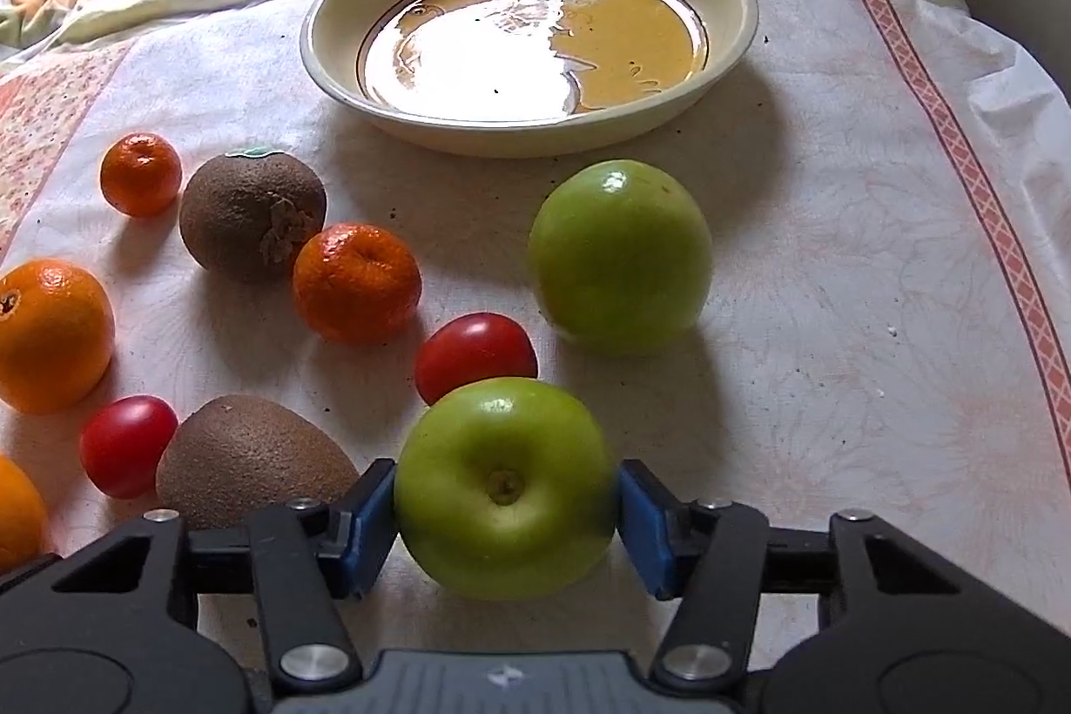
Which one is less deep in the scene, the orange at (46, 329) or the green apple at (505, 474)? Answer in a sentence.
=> Between the orange at (46, 329) and the green apple at (505, 474), the one closer to the camera is the green apple.
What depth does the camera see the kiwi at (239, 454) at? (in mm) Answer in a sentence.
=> The estimated depth of the kiwi at (239, 454) from the camera is 153 mm.
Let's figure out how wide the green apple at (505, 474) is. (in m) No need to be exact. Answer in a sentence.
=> In reality, the green apple at (505, 474) is 0.04 m wide.
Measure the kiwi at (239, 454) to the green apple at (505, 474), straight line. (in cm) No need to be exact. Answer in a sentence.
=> The actual distance between the kiwi at (239, 454) and the green apple at (505, 474) is close to 7 cm.
